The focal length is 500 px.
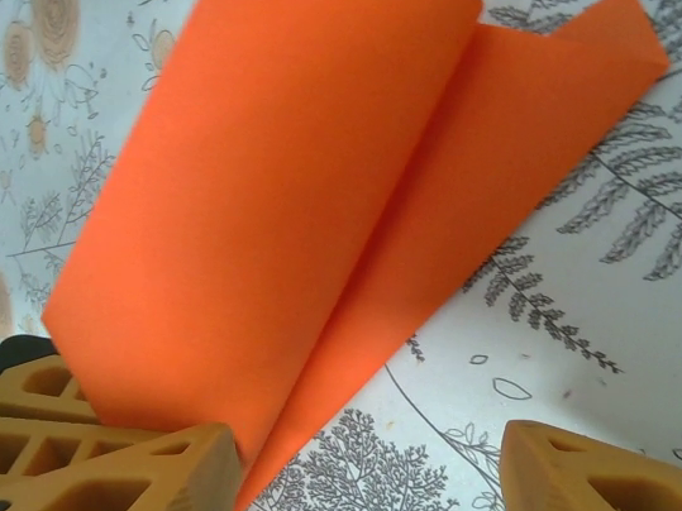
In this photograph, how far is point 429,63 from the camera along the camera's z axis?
0.088 m

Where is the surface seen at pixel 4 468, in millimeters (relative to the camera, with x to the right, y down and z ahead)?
(-77, 49, 116)

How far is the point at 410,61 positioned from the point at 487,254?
0.139ft

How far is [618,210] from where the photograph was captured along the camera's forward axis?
0.293 feet

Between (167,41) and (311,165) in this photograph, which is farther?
(167,41)

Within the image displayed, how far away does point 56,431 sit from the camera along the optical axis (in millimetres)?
116

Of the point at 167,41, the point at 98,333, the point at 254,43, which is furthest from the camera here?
the point at 167,41

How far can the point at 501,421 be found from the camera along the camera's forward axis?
0.109m

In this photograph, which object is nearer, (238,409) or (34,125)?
(238,409)

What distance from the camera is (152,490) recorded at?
68mm

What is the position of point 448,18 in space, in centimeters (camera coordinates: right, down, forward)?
(1.9, -4.1, 8.5)

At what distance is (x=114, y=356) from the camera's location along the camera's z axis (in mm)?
107

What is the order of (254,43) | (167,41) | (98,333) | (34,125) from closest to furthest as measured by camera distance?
(254,43), (98,333), (167,41), (34,125)

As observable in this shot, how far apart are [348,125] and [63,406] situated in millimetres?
98

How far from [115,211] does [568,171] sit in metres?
0.085

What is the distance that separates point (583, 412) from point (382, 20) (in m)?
0.084

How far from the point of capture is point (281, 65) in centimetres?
8.4

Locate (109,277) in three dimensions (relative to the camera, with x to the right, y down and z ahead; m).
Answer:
(-0.045, 0.004, 0.099)

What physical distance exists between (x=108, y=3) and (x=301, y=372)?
0.152 m

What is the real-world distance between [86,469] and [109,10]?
17.0cm

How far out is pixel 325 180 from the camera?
9.4 cm

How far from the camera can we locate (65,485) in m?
0.070

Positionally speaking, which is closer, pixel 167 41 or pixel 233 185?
pixel 233 185
